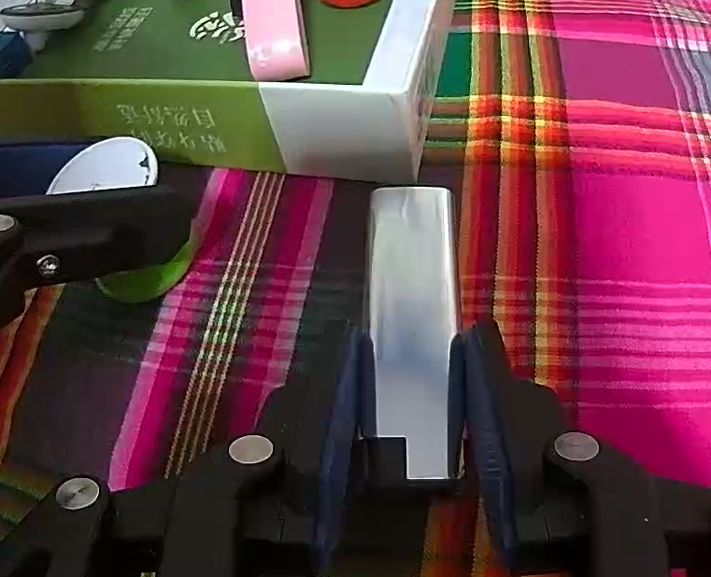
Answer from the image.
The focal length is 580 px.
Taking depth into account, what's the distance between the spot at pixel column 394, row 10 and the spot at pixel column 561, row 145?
3.4 inches
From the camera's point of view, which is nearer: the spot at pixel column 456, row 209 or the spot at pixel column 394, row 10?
The spot at pixel column 456, row 209
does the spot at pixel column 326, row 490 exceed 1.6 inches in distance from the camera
Yes
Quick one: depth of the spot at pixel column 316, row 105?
5.3 inches
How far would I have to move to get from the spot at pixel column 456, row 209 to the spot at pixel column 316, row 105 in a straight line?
1.8 inches
